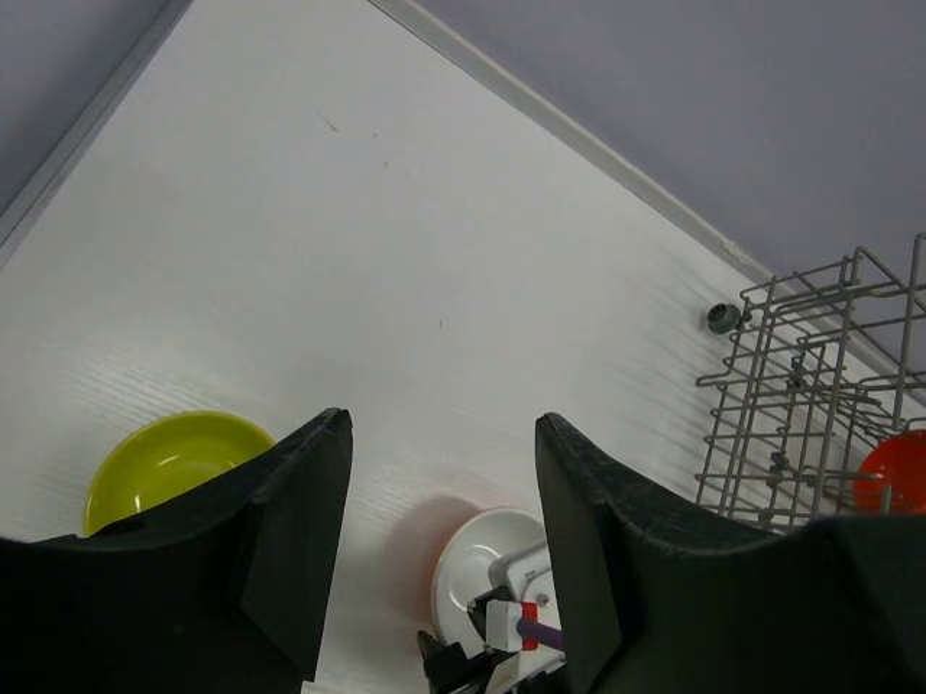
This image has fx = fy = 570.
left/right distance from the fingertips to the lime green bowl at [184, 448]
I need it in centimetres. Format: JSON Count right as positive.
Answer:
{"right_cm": -17.6}
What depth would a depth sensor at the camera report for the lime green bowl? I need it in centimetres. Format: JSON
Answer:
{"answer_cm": 36.3}
